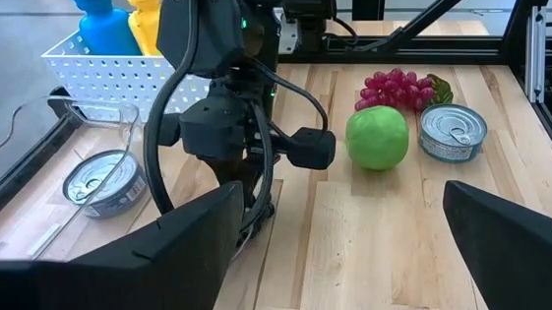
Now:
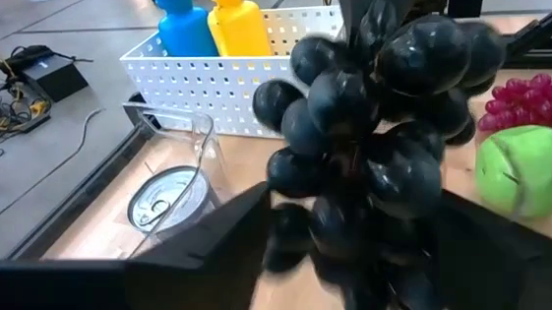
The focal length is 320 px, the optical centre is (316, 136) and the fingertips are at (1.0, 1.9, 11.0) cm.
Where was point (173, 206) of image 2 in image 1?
[106, 182]
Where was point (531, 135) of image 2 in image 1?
[376, 112]
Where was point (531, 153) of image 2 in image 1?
[374, 124]
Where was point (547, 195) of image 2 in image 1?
[385, 153]
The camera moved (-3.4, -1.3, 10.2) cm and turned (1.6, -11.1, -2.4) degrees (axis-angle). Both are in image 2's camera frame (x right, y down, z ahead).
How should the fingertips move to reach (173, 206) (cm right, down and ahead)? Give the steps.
In image 1: (106, 182)
Lens distortion: small
Corrected for the turn = (106, 182) rotated by (-1.6, 11.1, 2.4) degrees = (183, 179)
Parallax in y = 179 − 206 = -27 px
Pixels from centre = 179 − 136 = 43 px
Depth = (focal length × move down − pixels from centre × move ahead) ÷ parallax = (320 × (-1.3) − 43 × 10.2) ÷ (-27) = (-416 − 438.6) ÷ (-27) = -854.6 ÷ (-27) = 31.7 cm
Right of the camera = (x − centre x) × depth ÷ focal length = (173 − 316) × 31.7 ÷ 320 = -14.2 cm
Down from the camera = (y − centre y) × depth ÷ focal length = (206 − 136) × 31.7 ÷ 320 = 6.9 cm
Offset = (right, down, depth) − fingertips = (-14.2, 6.9, 31.7) − (1.0, 1.9, 11.0) = (-15.2, 5.0, 20.7) cm
Would closing now pinch that exact spot? no
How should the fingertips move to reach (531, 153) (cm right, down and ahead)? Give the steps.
In image 1: (374, 124)
Lens distortion: small
Corrected for the turn = (374, 124) rotated by (-1.6, 11.1, 2.4) degrees = (441, 136)
Parallax in x = 441 − 531 = -90 px
Pixels from centre = 441 − 316 = 125 px
Depth = (focal length × move right − pixels from centre × move ahead) ÷ parallax = (320 × (-3.4) − 125 × 10.2) ÷ (-90) = (-1088 − 1275) ÷ (-90) = -2363 ÷ (-90) = 26.3 cm
Right of the camera ≈ 17.9 cm
Down from the camera ≈ 1.4 cm
Offset = (right, down, depth) − fingertips = (17.9, 1.4, 26.3) − (1.0, 1.9, 11.0) = (16.9, -0.5, 15.3) cm
Would closing now pinch that exact spot? no
